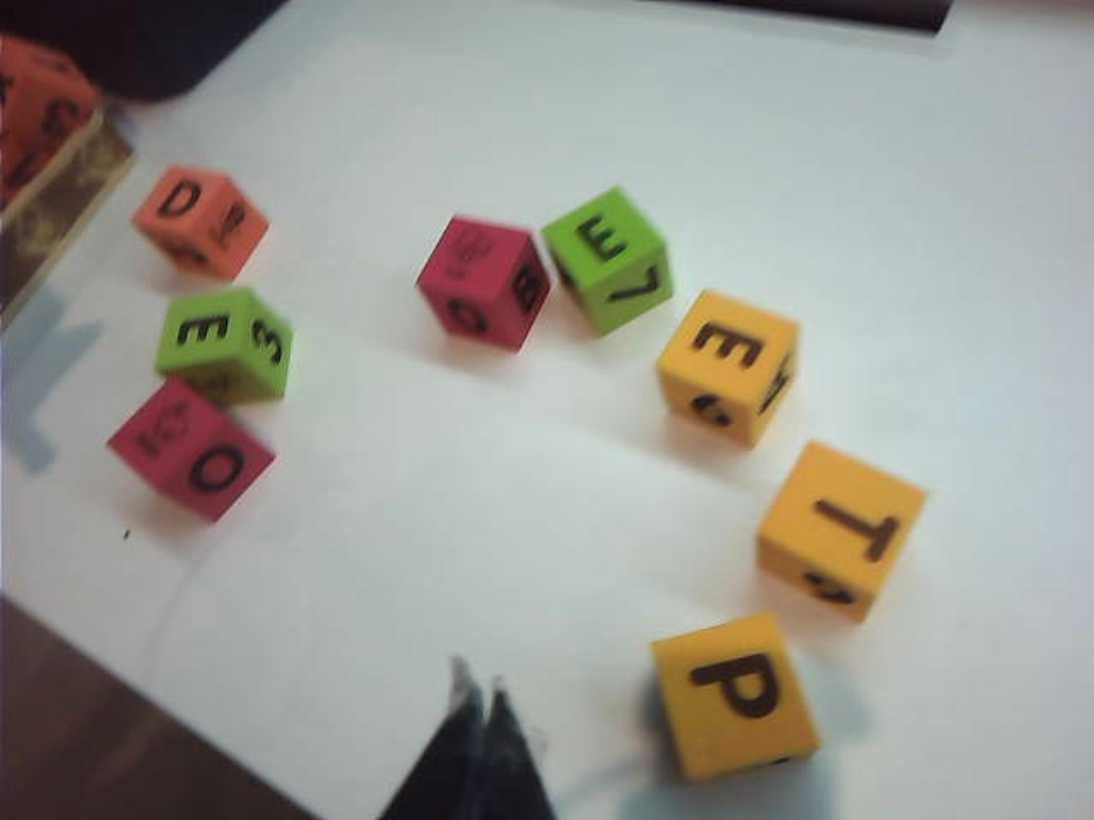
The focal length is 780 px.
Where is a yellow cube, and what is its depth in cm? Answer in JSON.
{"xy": [730, 366], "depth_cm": 35.9}
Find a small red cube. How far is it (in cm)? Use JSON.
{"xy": [482, 282], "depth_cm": 41.5}
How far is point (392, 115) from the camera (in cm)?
57.8
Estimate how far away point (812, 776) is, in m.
0.318
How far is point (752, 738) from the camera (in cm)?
28.4
